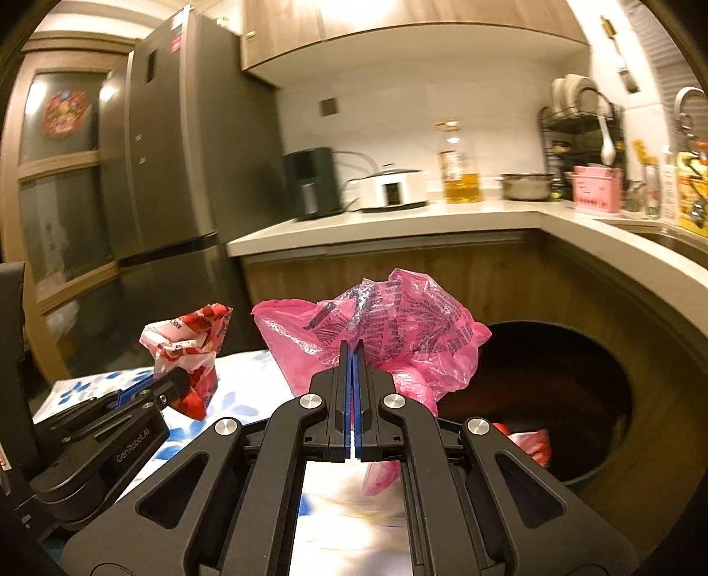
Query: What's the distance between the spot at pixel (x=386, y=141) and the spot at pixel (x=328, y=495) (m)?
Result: 1.292 metres
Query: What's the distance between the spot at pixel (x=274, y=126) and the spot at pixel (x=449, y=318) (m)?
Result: 1.367 metres
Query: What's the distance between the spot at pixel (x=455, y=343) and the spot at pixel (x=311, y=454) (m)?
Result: 0.100 metres
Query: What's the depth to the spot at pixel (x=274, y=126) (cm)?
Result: 115.5 centimetres
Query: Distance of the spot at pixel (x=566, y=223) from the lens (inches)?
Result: 17.3 inches
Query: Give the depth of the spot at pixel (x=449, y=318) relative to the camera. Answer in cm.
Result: 13.9 centimetres
